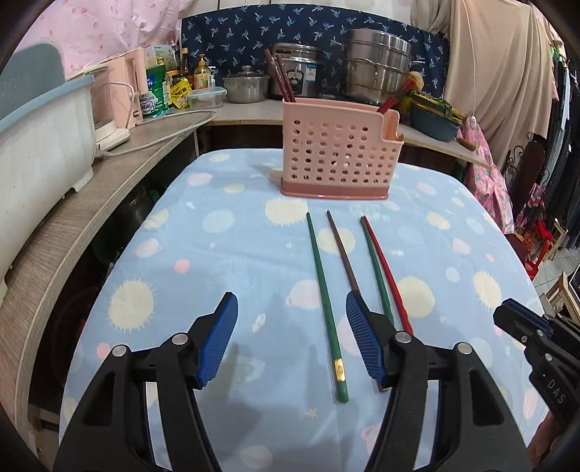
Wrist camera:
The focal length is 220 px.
Which one's nearer, pixel (360, 245) or pixel (328, 297)?
Answer: pixel (328, 297)
If you measured from the camera, would pixel (476, 306) or pixel (211, 393) be closer?
Answer: pixel (211, 393)
Straight-line distance, pixel (328, 297) to pixel (476, 306) in cm? Leave out the unit.
Answer: 20.2
distance from pixel (360, 245) to pixel (211, 217) in cm? Leave out the unit.
Answer: 20.6
